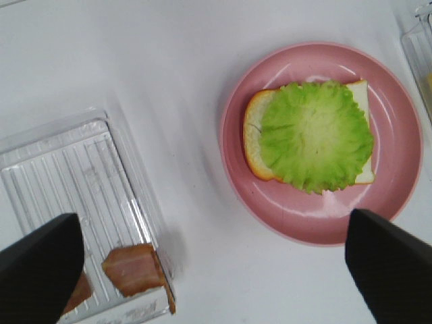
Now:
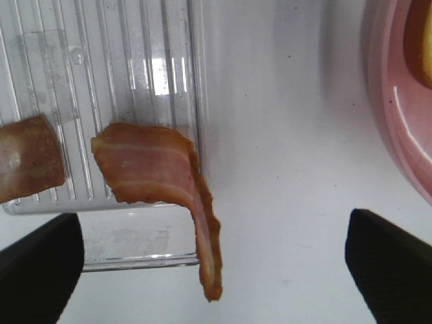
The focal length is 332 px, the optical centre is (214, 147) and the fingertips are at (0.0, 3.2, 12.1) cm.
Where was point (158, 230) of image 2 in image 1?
[150, 303]
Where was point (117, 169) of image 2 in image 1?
[119, 277]
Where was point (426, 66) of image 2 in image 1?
[251, 165]
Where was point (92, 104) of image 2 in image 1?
[98, 245]
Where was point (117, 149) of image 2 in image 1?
[116, 265]
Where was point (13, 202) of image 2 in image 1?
[64, 317]
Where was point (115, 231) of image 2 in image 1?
[125, 312]
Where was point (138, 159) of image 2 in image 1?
[130, 267]
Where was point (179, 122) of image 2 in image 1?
[146, 238]
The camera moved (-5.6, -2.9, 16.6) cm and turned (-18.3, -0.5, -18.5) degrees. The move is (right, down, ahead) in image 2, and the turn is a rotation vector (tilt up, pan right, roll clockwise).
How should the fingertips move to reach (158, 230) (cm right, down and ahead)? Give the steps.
In image 1: (150, 303)
Lens distortion: small
Without the rotation = (150, 303) rotated by (18.3, 0.5, 18.5) degrees = (132, 164)
Parallax in y = 164 - 230 = -66 px
Pixels from centre = 164 - 147 = 17 px
Depth = (focal length * move down - pixels from centre * move ahead) / parallax = (332 * (-2.9) - 17 * 16.6) / (-66) = (-962.8 - 282.2) / (-66) = -1245 / (-66) = 18.9 cm
Right of the camera = (x - centre x) * depth / focal length = (158 - 214) * 18.9 / 332 = -3.2 cm
Down from the camera = (y - centre y) * depth / focal length = (230 - 147) * 18.9 / 332 = 4.7 cm
From the fingertips = (right, down, depth) - fingertips = (-3.2, 4.7, 18.9) - (0.0, 3.2, 12.1) = (-3.2, 1.5, 6.8) cm
If I closed now, would that point be between the fingertips? no
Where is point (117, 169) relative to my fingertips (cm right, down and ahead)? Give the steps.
In image 1: (119, 277)
Lens distortion: small
Without the rotation = (119, 277) rotated by (18.3, 0.5, 18.5) degrees = (109, 133)
Parallax in y = 133 - 169 = -36 px
Pixels from centre = 133 - 147 = -14 px
Depth = (focal length * move down - pixels from centre * move ahead) / parallax = (332 * (-2.9) - (-14) * 16.6) / (-36) = (-962.8 - (-232.4)) / (-36) = -730.4 / (-36) = 20.3 cm
Right of the camera = (x - centre x) * depth / focal length = (117 - 214) * 20.3 / 332 = -5.9 cm
Down from the camera = (y - centre y) * depth / focal length = (169 - 147) * 20.3 / 332 = 1.3 cm
From the fingertips = (right, down, depth) - fingertips = (-5.9, 1.3, 20.3) - (0.0, 3.2, 12.1) = (-5.9, -1.9, 8.2) cm
If I closed now, would that point be between the fingertips? no
